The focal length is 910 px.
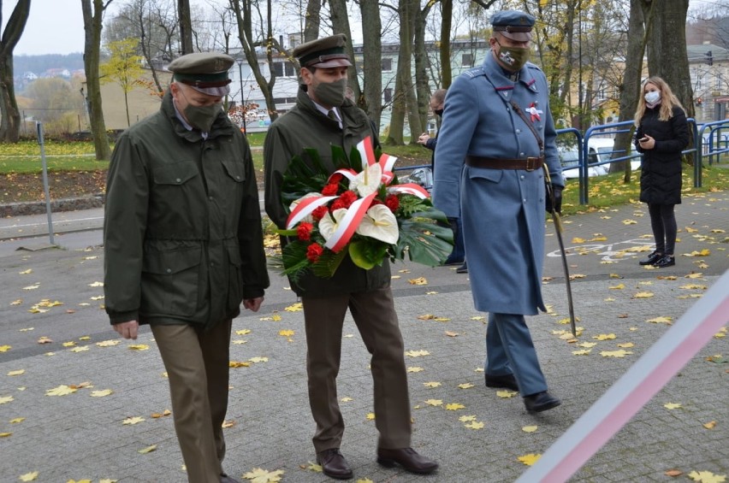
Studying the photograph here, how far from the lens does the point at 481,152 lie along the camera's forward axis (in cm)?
507

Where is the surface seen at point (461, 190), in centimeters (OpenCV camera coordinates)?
(56, -29, 522)

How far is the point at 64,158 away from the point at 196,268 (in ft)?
99.8

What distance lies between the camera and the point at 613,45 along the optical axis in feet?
166

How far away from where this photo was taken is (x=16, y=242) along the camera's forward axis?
1639cm

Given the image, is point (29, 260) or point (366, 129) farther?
point (29, 260)

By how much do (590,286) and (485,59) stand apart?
3.90m

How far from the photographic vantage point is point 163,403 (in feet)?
18.7

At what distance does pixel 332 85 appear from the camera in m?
4.25

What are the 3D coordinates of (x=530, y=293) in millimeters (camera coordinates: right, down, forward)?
(923, 289, 5059)

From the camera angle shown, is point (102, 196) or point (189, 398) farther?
point (102, 196)

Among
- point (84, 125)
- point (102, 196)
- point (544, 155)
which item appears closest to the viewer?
point (544, 155)

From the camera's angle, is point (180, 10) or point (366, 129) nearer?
point (366, 129)

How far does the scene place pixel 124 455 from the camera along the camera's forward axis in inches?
187

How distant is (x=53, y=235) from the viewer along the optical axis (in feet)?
51.7

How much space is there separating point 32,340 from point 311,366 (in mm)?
4414

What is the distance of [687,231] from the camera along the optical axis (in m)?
11.7

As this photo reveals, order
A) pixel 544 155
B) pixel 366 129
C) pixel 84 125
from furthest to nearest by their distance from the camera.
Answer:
pixel 84 125 → pixel 544 155 → pixel 366 129

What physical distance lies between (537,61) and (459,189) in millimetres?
46681

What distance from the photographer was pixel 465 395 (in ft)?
17.8

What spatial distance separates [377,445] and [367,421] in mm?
697

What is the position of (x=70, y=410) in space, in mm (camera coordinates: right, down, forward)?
(-1823, 1051, 5660)

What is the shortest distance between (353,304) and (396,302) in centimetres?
405
